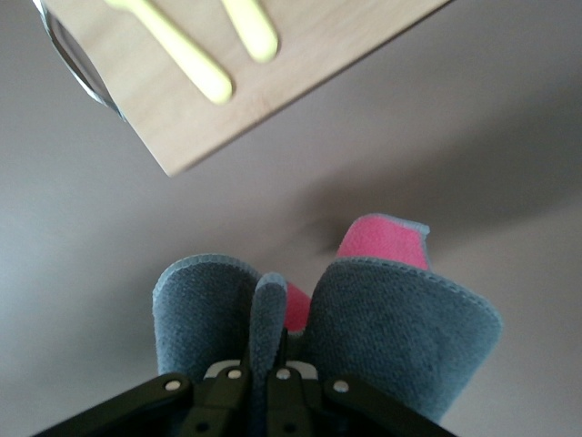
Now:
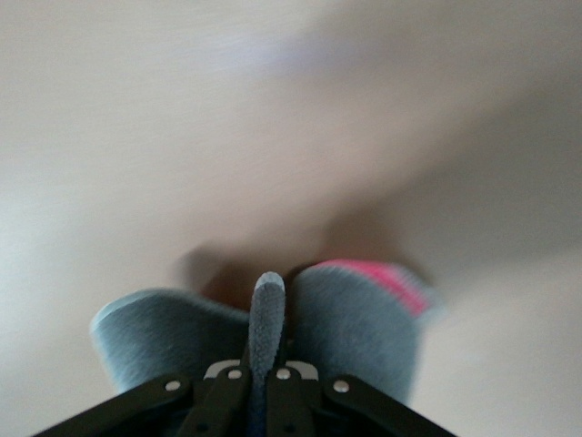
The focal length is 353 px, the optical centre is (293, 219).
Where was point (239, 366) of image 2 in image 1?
on the gripper
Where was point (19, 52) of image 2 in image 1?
[136, 212]
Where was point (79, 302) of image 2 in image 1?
[141, 328]
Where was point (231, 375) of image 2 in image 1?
on the gripper
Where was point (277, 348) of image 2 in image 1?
on the gripper
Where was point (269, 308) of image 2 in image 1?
moved
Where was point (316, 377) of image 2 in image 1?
on the gripper
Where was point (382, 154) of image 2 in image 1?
[303, 276]
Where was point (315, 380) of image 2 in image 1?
on the gripper
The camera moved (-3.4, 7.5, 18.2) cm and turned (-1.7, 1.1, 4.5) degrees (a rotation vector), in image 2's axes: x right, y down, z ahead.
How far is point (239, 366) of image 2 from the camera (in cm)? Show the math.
Same point in image 1: it moves with the camera, so can't triangulate
Depth by eye: about 12.3 cm
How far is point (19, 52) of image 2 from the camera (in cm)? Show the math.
Same point in image 1: (136, 212)
Lens distortion: small
Without the rotation = (136, 212) rotated by (1.7, -1.1, -4.5) degrees = (127, 214)
Parallax in y = 214 - 52 = 162 px
Pixels from centre = 214 - 219 = -5 px
Depth = (focal length * move down - pixels from centre * move ahead) / parallax = (353 * 7.5 - (-5) * 18.2) / 162 = (2647.5 - (-91)) / 162 = 2738.5 / 162 = 16.9 cm
